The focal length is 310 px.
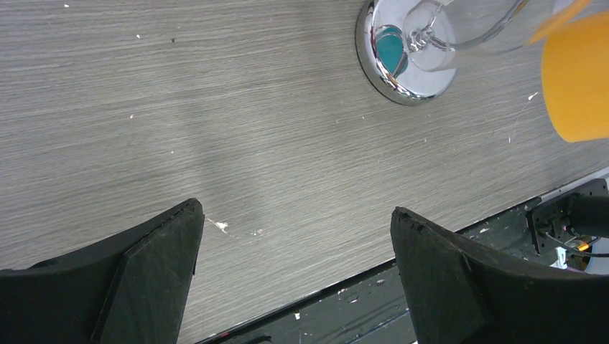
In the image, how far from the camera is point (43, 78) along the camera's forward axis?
0.822ft

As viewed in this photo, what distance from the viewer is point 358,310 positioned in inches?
13.98

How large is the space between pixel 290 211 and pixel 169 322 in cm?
22.2

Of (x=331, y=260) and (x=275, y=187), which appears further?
(x=331, y=260)

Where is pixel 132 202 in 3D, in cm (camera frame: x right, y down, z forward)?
(-15.2, 2.6, 27.3)

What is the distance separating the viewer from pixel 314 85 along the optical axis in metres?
0.34

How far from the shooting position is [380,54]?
34.9cm

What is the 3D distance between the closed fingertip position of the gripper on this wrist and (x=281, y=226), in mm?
180

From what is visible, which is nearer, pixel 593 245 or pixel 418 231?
pixel 418 231

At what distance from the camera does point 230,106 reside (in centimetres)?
30.7

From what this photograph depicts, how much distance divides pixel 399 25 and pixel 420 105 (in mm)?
101

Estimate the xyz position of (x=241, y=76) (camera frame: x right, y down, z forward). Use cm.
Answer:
(-6.3, -9.7, 31.1)

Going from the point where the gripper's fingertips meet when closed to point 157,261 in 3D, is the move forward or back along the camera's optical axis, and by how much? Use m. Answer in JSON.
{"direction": "back", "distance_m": 0.050}

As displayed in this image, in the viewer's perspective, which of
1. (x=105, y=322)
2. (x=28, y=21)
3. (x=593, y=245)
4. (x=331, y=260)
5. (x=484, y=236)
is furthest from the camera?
(x=593, y=245)

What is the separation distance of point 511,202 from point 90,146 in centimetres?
53.1

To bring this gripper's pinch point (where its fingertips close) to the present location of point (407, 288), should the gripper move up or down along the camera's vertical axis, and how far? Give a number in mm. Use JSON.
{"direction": "down", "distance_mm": 28}

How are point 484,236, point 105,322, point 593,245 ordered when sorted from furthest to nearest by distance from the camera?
point 593,245 → point 484,236 → point 105,322

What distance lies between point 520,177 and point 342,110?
0.32 m

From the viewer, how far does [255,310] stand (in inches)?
12.31

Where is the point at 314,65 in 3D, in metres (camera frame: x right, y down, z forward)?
(0.012, -0.118, 0.342)

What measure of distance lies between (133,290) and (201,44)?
0.881 feet

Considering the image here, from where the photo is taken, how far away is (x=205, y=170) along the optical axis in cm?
29.7

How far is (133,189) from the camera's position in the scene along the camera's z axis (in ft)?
0.90

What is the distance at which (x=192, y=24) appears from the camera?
295 mm

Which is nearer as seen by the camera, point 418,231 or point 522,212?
point 418,231

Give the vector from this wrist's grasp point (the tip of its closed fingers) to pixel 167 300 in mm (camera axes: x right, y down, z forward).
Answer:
(-45, 26, -42)

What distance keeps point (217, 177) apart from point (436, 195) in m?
0.28
